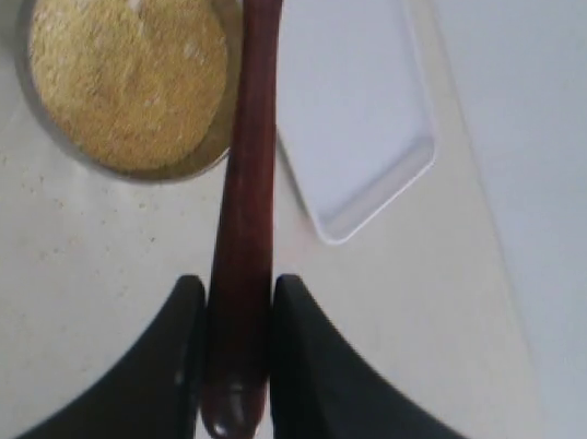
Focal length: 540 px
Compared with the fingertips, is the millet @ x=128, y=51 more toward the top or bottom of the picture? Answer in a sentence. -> The millet @ x=128, y=51 is closer to the top edge than the fingertips.
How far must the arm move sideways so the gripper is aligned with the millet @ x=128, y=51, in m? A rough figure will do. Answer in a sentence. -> To be in line with the millet @ x=128, y=51, the fingertips should slide 0.06 metres to the left.
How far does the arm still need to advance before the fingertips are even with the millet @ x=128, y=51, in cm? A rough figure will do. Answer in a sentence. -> The gripper's remaining advance to be level with the millet @ x=128, y=51 is 21 centimetres.
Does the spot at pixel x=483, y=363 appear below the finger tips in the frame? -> Yes.
